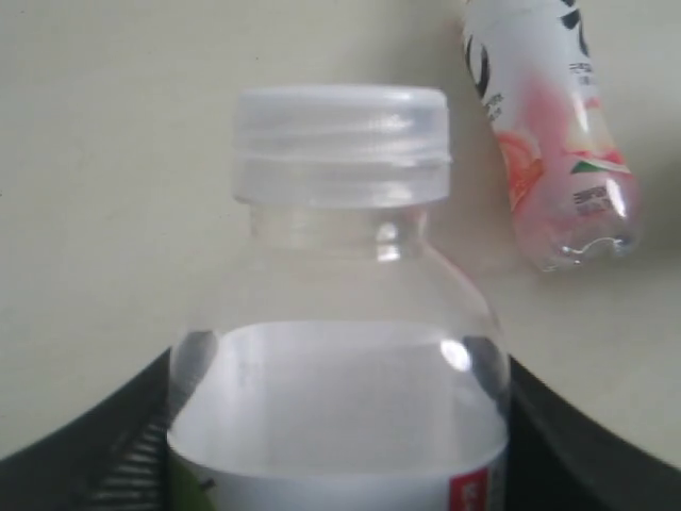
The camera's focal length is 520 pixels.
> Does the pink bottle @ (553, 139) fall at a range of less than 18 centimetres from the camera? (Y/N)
N
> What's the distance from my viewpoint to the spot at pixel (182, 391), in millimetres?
88 millimetres
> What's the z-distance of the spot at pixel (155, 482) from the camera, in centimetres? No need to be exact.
8 centimetres
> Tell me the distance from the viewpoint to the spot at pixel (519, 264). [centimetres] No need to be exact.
33 centimetres
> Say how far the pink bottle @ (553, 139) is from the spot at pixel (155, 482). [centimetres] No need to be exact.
26 centimetres
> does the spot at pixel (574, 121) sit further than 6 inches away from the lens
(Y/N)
Y
